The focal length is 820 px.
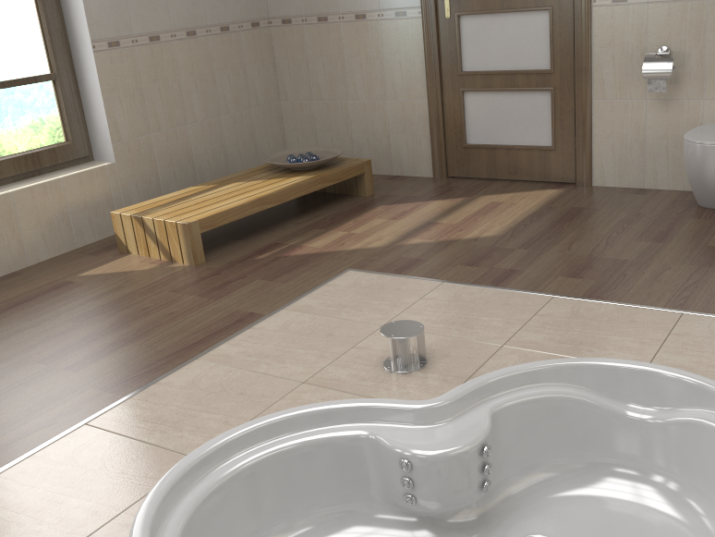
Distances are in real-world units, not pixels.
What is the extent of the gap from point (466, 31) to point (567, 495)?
10.4ft

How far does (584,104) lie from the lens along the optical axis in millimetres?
4628

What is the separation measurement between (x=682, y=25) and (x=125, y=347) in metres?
3.19

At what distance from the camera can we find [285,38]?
223 inches

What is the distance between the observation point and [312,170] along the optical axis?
4884 millimetres

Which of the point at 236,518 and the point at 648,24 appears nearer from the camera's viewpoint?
the point at 236,518

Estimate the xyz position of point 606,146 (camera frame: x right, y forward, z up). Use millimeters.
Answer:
(1430, 4649, 700)

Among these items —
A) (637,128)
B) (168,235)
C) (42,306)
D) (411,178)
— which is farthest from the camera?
(411,178)

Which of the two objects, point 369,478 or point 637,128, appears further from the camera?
point 637,128

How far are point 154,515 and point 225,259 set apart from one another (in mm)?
2139

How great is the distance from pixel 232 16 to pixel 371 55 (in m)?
0.95

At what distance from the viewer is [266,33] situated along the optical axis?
5.68 metres

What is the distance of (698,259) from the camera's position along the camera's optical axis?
3458 millimetres

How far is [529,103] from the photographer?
486 centimetres

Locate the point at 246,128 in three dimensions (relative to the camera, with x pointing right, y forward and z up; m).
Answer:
(-0.75, 5.61, 0.95)

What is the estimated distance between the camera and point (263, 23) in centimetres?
565

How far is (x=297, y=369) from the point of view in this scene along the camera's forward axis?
2852 mm

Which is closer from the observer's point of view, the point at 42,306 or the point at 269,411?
the point at 269,411

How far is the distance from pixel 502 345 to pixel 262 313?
1.04 meters

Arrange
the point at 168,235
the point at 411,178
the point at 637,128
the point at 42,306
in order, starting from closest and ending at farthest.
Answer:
1. the point at 42,306
2. the point at 168,235
3. the point at 637,128
4. the point at 411,178

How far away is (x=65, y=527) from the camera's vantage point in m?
2.12

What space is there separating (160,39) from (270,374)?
2.84 m

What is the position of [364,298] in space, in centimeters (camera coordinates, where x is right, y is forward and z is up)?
(3, 343, -12)
